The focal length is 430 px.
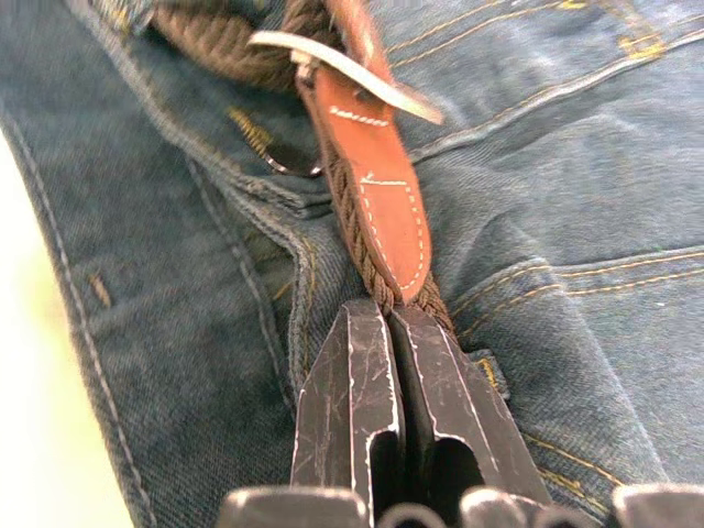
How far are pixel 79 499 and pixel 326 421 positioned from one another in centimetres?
7.3

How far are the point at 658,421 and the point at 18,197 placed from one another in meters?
0.190

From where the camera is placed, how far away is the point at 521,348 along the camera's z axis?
0.104 meters

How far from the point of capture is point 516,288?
11.1cm

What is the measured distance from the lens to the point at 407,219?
0.101 m

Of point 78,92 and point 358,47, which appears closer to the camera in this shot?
point 358,47

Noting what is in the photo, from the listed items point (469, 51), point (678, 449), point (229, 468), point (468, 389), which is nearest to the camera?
point (468, 389)

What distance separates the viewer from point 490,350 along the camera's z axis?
4.20 inches

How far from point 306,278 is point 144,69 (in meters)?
0.082

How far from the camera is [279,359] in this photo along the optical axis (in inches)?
4.20

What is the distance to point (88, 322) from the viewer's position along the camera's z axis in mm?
102

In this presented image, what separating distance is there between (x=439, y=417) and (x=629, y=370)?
0.095 m

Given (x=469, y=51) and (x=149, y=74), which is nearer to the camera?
(x=149, y=74)

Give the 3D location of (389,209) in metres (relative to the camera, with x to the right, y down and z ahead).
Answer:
(0.009, -0.012, 0.099)

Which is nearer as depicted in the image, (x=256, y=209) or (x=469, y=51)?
(x=256, y=209)

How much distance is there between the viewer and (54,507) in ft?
0.309

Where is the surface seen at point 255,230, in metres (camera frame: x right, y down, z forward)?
(-0.026, -0.008, 0.118)

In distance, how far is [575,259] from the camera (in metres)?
0.131

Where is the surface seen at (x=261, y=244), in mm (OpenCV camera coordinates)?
(-25, -4, 117)

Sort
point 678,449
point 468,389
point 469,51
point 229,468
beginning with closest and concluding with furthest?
point 468,389, point 229,468, point 678,449, point 469,51

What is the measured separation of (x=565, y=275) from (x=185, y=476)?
4.50 inches

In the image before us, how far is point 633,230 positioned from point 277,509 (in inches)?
5.58

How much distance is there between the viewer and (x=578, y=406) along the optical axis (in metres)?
0.094
